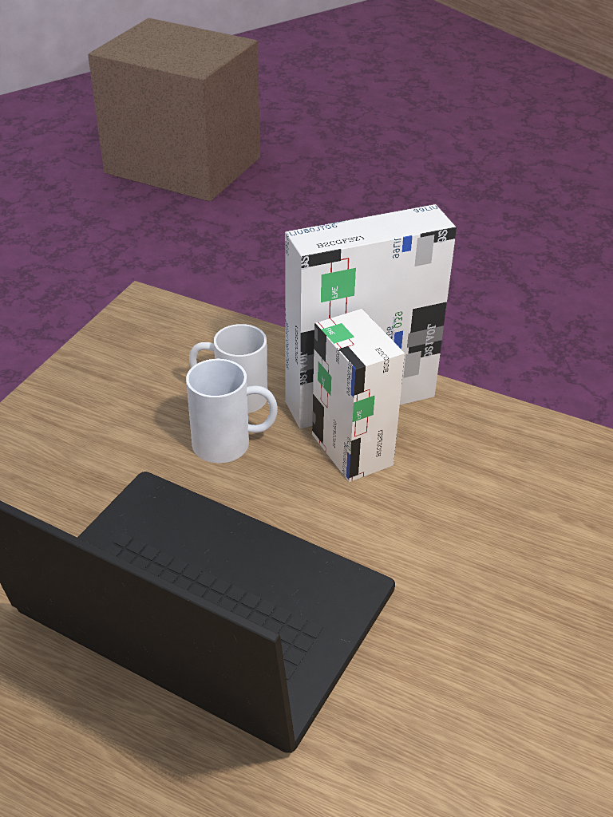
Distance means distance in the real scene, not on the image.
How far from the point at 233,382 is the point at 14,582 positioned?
1.226ft

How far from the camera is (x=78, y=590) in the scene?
36.42 inches

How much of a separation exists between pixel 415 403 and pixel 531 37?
3.752 meters

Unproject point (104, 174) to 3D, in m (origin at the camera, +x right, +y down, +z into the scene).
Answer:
(-0.734, -0.850, 3.599)

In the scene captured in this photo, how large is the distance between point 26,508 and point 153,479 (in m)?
0.153

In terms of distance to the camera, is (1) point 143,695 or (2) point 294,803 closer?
(2) point 294,803

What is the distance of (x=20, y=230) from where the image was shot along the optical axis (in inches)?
130.25

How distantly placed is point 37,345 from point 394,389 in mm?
1913

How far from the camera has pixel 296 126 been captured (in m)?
3.905

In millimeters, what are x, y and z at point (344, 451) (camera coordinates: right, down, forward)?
(46, 53, 1199)

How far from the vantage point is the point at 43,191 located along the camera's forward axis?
350.4 cm

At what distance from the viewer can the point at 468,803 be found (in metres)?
0.913

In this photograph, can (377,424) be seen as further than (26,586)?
Yes

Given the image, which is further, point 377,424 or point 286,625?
point 377,424

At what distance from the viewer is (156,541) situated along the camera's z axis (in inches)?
44.37

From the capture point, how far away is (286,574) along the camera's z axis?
3.590 ft

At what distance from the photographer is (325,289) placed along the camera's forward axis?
45.41 inches

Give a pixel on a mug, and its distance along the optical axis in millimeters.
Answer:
(223,413), 1186 millimeters

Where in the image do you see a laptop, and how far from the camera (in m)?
[187,625], 0.849 m
